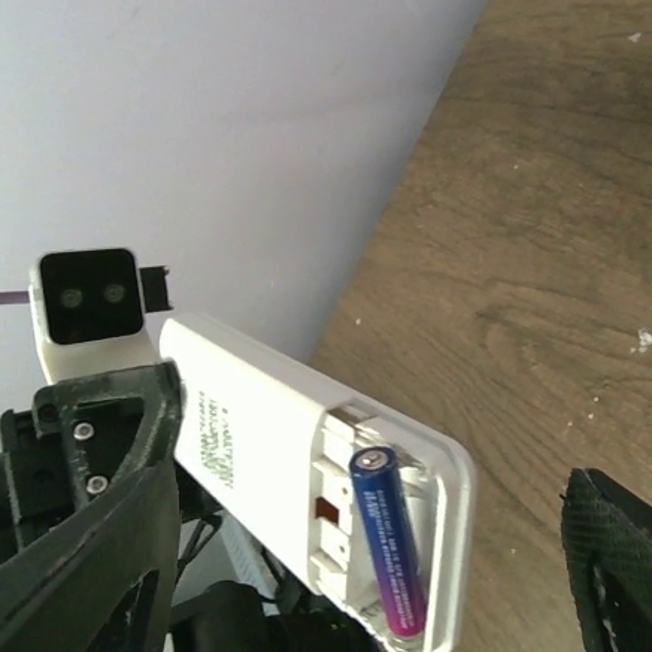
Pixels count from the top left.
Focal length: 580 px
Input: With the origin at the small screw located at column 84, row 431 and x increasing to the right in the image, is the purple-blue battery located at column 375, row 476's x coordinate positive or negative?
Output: Positive.
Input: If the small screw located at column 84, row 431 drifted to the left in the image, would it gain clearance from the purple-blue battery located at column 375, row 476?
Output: Yes.
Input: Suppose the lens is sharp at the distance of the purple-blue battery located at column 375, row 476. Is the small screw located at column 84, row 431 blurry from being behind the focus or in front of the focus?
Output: Behind the focus.
